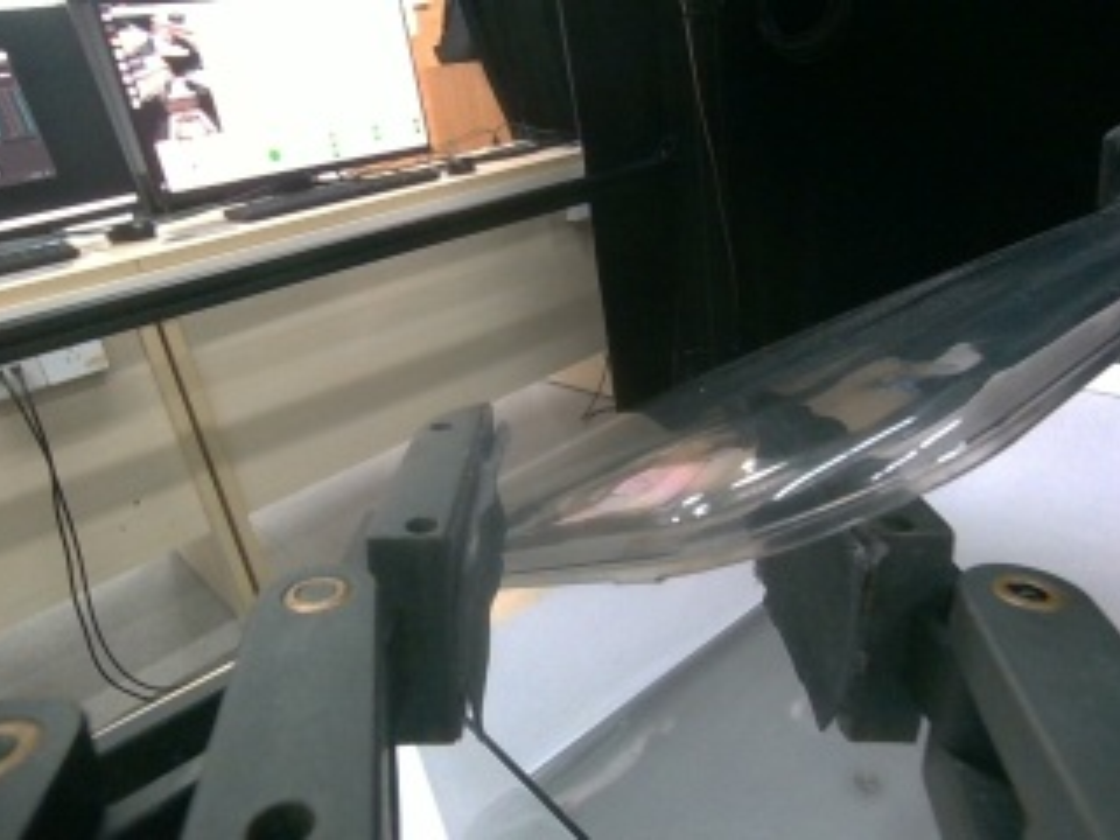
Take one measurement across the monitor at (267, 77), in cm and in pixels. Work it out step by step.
Physical size ≈ 60.5 cm
Opposite edges: (112, 109), (407, 50)
Size in pixels = √((407 - 112)² + (109 - 50)²) = 301 px
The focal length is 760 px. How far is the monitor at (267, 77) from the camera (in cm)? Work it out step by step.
Depth = focal length · physical size / size in pixels = 760 · 60.5 / 301 = 152.8 cm
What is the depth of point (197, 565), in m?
1.598
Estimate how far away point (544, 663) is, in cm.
30.9
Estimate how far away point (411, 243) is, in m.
1.078
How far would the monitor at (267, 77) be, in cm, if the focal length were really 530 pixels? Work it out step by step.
Depth = focal length · physical size / size in pixels = 530 · 60.5 / 301 = 106.5 cm
